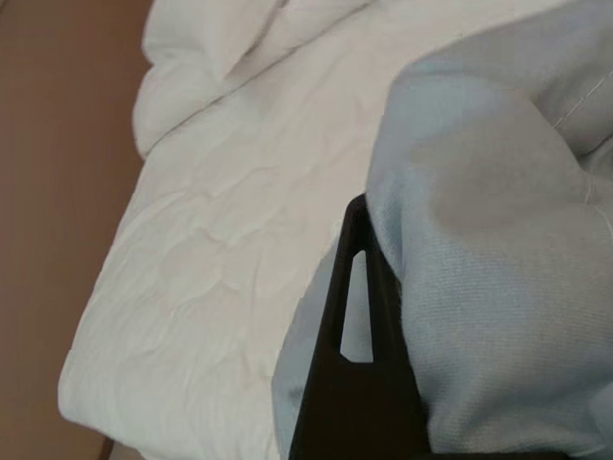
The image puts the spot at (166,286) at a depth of 1.3 m.
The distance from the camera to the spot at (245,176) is 1.2 m.
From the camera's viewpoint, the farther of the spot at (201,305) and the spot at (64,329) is the spot at (64,329).
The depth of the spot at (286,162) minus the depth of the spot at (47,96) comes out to -1.2 m.
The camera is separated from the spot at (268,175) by 1.1 m.
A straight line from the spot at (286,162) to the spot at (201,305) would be 0.3 m long.
